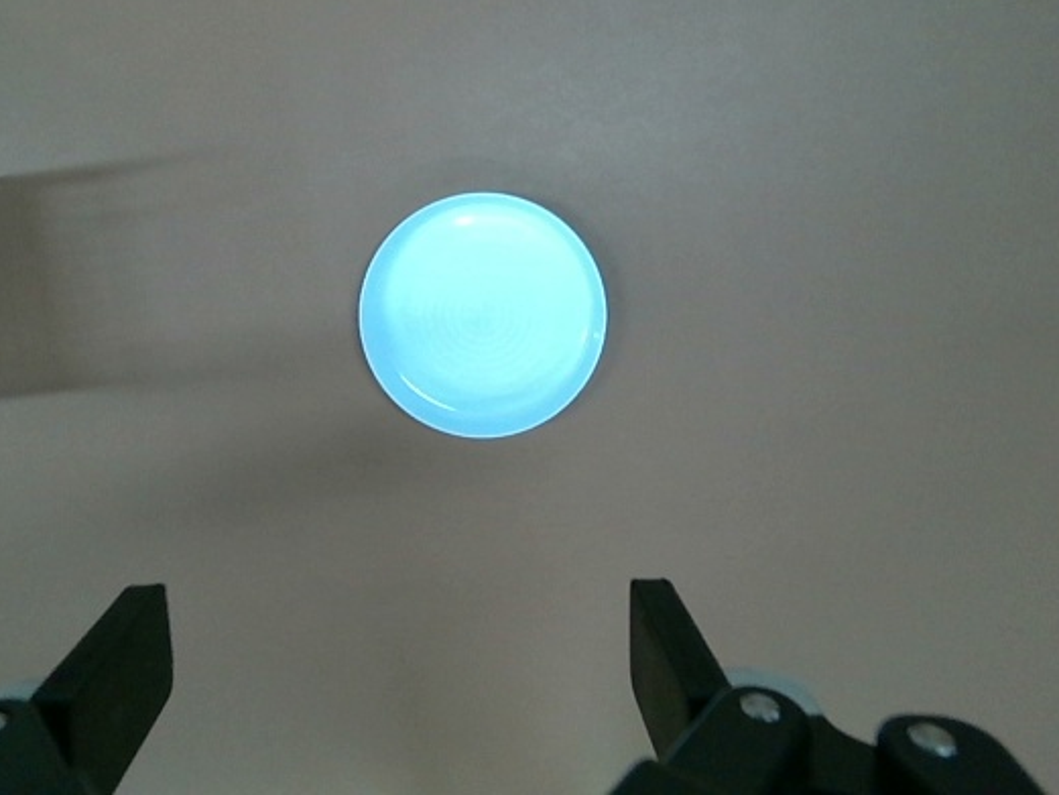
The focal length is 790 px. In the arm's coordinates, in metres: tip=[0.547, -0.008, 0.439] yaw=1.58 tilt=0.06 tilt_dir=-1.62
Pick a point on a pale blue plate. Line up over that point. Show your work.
Pale blue plate: pixel (480, 318)
Spot straight below the gripper: (464, 323)
Offset right in the image ≈ 0.012 m
Offset up in the image ≈ 0.005 m
Image right, in the arm's axes = (cos(yaw), sin(yaw)) = (cos(1.58), sin(1.58)) = (-0.009, 1.000)
Image up, in the arm's axes = (-sin(yaw), cos(yaw)) = (-1.000, -0.009)
Move = offset right * image right + offset up * image up = 0.012 * (-0.009, 1.000) + 0.005 * (-1.000, -0.009) = (-0.005, 0.012) m
New position = tip + move = (0.547, -0.008) + (-0.005, 0.012) = (0.542, 0.004) m
Length of the move = sqrt((-0.005)^2 + 0.012^2) = 0.013 m
Lined up before moving (within 0.02 m)? 0.013 < 0.02, so yes
